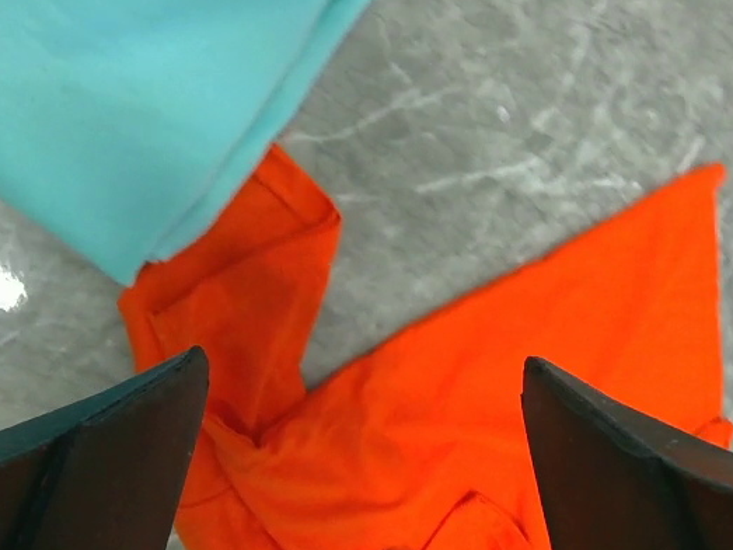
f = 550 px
(1) How far are you from the orange cloth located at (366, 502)? Measure from the fingertips.
a: 14 centimeters b: 20 centimeters
Solution: b
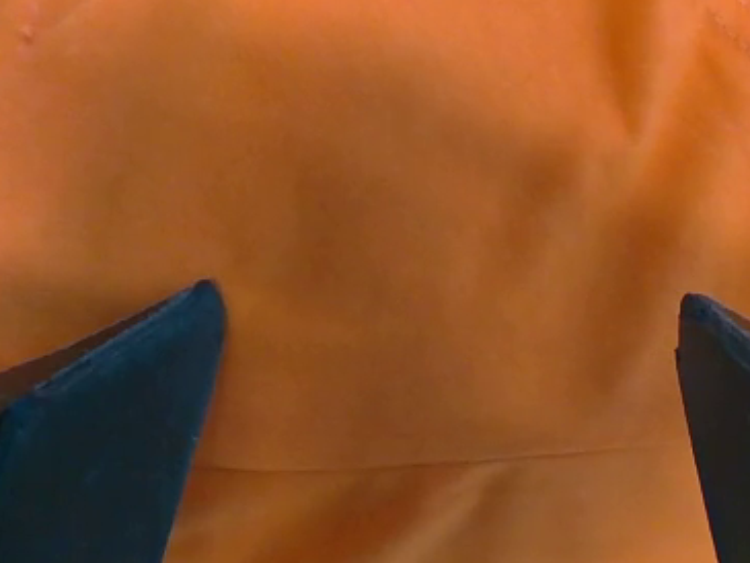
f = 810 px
(2) How far are you from the orange cloth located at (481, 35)? Measure from the fingertips.
a: 4 centimeters b: 2 centimeters c: 3 centimeters d: 6 centimeters
Solution: d
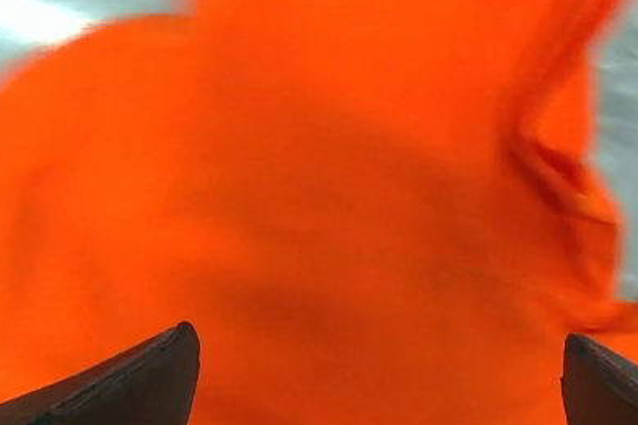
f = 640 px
(3) How far are you from the orange cloth located at (324, 165)? Measure from the fingertips.
a: 10 centimeters b: 18 centimeters
Solution: a
